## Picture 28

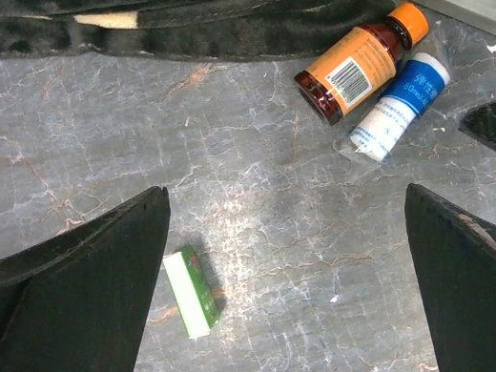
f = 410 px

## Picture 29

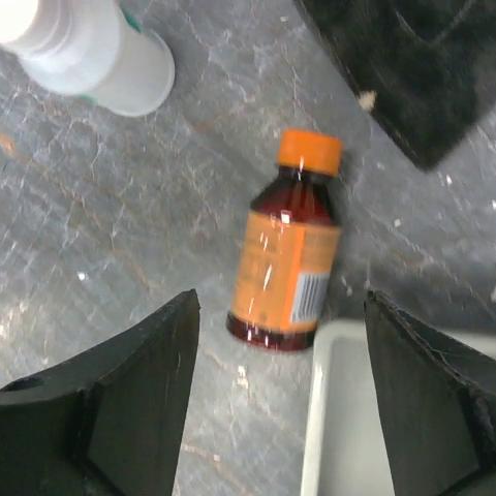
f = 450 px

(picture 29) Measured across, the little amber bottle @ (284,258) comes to 43 millimeters.
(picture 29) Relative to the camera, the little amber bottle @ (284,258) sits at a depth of 193 millimeters.
